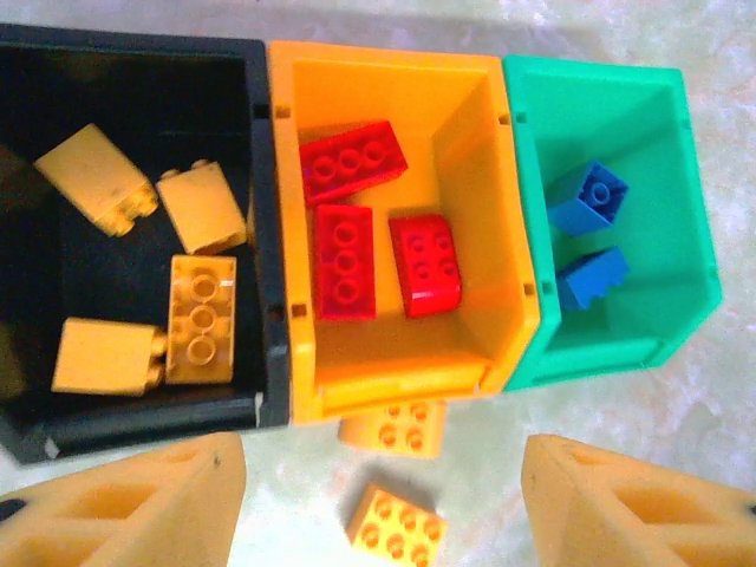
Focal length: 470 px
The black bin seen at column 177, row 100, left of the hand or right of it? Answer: Left
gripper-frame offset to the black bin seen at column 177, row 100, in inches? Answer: Left: 4.2 in; up: 1.5 in; forward: 7.0 in
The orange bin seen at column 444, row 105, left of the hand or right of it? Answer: Right
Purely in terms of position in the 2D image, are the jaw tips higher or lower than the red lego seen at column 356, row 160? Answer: Lower
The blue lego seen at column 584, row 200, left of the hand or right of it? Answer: Right
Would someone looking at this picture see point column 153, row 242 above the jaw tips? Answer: Yes
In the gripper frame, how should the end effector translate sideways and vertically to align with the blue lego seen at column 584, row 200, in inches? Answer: Right: 5.0 in; down: 1.0 in
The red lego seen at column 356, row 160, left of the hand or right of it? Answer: Left
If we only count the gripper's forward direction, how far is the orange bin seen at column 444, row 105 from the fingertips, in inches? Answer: About 8.5 in
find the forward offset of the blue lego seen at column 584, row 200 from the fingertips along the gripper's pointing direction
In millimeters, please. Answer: About 217 mm
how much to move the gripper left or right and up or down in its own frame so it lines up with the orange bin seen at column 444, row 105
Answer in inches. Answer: Right: 1.3 in; up: 1.2 in
